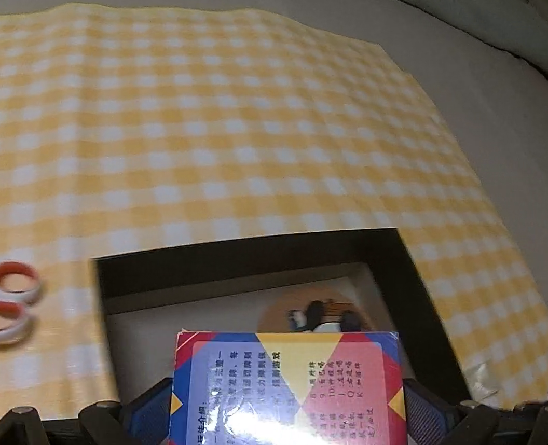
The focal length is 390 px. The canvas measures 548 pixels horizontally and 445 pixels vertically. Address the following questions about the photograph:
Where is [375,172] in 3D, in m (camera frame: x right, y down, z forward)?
(0.108, -0.056, 0.407)

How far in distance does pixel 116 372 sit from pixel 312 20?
617mm

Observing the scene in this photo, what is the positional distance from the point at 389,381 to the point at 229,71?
15.52 inches

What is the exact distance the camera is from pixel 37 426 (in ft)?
0.240

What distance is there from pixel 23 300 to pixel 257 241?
152mm

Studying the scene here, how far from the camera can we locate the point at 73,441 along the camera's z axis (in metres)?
0.078

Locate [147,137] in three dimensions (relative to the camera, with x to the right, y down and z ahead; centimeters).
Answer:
(-11.3, -7.9, 33.0)

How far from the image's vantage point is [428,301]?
0.773ft

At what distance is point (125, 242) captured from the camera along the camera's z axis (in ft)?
0.861

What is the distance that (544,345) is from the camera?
0.362 m

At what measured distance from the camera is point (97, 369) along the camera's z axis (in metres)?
0.205

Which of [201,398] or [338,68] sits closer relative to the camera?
[201,398]

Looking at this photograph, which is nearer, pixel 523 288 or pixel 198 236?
pixel 198 236

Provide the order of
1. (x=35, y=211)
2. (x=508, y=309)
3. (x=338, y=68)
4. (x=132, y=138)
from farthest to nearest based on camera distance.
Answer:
(x=338, y=68), (x=508, y=309), (x=132, y=138), (x=35, y=211)

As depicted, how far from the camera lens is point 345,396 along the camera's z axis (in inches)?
4.47

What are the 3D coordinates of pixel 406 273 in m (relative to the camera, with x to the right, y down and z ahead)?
(0.091, 0.033, 0.254)

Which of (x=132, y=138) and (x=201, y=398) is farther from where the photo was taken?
(x=132, y=138)

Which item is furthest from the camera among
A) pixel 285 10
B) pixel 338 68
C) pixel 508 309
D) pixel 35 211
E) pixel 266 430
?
pixel 285 10

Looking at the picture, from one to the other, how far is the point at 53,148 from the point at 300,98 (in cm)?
27.0

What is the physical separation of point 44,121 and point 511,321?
1.695ft

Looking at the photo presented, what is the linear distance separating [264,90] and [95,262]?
0.309 m

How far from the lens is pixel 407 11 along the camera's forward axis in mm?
884

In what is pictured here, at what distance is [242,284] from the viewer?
0.847 feet
